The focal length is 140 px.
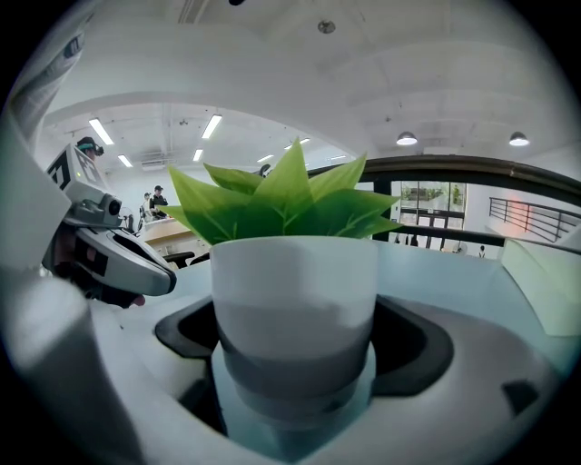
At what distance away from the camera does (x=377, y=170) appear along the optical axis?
40.4cm

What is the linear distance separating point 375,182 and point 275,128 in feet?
16.622

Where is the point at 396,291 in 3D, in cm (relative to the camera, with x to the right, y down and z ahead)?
(16.1, 9.8, 17.6)

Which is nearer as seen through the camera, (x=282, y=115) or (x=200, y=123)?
(x=282, y=115)

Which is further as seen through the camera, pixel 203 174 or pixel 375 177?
pixel 203 174

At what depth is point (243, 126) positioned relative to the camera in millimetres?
3729

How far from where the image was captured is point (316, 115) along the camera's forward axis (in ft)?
7.830

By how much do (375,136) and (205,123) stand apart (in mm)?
6146

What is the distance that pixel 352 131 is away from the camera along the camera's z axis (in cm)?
356.1

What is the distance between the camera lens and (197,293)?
0.669ft

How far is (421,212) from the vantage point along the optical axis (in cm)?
554.4

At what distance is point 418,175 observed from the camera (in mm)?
325

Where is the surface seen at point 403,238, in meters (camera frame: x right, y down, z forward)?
(5.898, 0.498, 6.253)

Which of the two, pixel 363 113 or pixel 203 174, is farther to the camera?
pixel 203 174

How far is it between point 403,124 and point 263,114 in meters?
4.870

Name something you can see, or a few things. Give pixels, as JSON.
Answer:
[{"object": "white pot", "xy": [295, 309]}]

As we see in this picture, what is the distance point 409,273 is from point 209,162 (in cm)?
751.9

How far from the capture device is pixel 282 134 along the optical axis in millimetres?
4580
